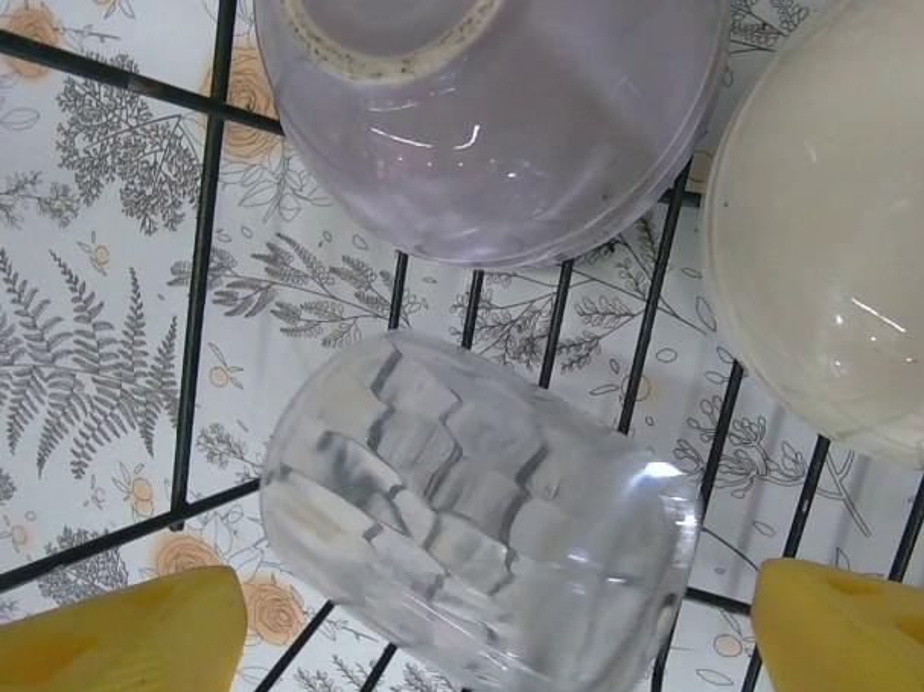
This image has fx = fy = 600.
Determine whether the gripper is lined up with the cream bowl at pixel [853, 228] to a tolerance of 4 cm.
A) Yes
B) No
B
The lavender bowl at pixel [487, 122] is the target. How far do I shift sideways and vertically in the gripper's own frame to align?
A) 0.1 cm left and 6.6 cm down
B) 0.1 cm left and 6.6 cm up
B
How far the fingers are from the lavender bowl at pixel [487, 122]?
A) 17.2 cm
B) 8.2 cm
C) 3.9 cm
B
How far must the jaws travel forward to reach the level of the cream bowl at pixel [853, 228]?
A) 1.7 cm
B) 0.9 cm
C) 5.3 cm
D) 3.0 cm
D
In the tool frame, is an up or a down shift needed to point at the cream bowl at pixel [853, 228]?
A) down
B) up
B
